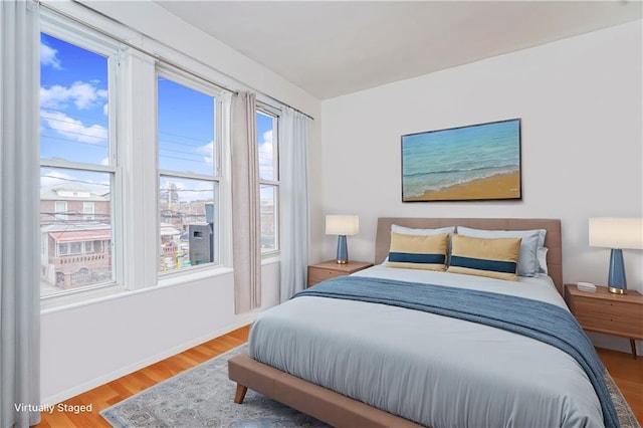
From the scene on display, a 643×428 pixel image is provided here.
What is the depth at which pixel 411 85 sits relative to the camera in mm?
3752

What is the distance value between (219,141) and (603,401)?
10.7 ft

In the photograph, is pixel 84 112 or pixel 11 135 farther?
pixel 84 112

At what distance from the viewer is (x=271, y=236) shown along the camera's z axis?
387cm

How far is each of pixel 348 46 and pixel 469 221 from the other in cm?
219

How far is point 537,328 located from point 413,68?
9.68 ft

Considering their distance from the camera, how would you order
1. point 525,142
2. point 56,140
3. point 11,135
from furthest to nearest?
point 525,142
point 56,140
point 11,135

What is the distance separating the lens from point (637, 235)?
239 cm

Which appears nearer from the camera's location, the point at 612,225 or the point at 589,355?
the point at 589,355

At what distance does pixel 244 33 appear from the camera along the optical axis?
2857 mm

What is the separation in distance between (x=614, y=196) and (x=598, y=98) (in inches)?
34.6

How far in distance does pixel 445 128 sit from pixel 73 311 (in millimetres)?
3719

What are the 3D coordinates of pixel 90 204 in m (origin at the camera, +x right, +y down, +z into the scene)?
(-1.64, -0.07, 2.23)

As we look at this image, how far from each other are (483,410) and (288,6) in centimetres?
285

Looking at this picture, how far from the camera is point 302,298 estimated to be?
2.14 meters

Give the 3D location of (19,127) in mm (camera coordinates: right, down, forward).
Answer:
(-1694, -488, 1757)

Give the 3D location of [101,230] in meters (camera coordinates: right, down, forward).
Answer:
(-1.61, 0.12, 2.30)

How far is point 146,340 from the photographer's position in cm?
241

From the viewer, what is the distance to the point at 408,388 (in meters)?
1.39

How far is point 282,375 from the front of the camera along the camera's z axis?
1.75 m

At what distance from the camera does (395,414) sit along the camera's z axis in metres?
1.42

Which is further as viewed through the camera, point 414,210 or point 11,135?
point 414,210

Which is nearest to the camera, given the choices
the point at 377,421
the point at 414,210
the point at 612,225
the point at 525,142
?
the point at 377,421
